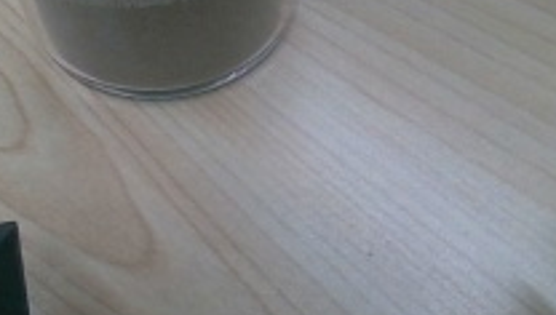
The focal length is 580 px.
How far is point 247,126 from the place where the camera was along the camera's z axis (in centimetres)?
12.8

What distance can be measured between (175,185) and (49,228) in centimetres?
2.6

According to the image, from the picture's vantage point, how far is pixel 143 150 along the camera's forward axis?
0.405 ft

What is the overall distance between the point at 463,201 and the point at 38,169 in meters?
0.088

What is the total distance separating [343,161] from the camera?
0.124 m

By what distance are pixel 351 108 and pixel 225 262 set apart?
4.6 centimetres

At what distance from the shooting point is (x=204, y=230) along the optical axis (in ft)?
0.373

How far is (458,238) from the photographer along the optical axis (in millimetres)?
115

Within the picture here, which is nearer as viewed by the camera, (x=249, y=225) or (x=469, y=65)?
(x=249, y=225)

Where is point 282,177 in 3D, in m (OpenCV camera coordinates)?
(0.001, 0.004, 0.121)

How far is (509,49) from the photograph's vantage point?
143 mm

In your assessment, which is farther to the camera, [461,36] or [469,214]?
[461,36]

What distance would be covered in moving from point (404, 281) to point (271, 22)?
0.063m

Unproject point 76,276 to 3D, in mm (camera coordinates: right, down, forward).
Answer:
(-39, 23, 107)

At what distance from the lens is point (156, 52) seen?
4.68 inches

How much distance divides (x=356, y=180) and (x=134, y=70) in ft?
0.171

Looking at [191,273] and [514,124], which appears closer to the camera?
[191,273]

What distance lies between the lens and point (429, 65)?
13.9cm

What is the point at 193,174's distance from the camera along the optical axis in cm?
12.1

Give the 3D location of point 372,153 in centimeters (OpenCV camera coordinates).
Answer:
(2.0, -0.1, 12.5)

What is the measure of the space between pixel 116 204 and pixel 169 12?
3.9 cm
